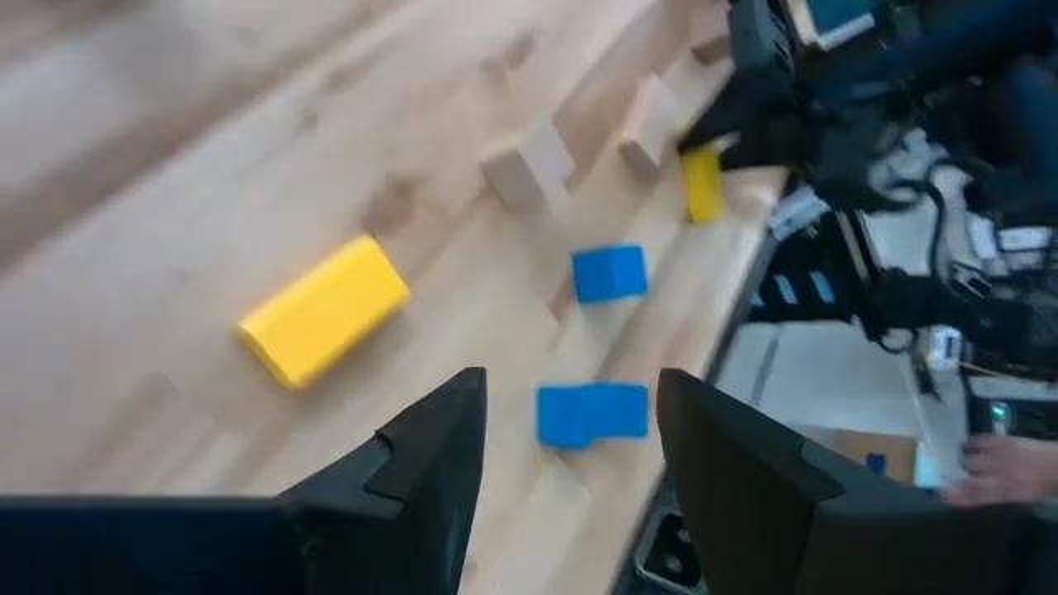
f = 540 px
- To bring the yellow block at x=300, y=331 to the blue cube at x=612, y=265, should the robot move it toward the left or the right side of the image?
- Right
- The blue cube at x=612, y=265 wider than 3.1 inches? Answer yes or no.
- No
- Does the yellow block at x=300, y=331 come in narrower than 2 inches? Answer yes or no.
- Yes
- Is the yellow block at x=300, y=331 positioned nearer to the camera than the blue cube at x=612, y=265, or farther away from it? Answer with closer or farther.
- Closer
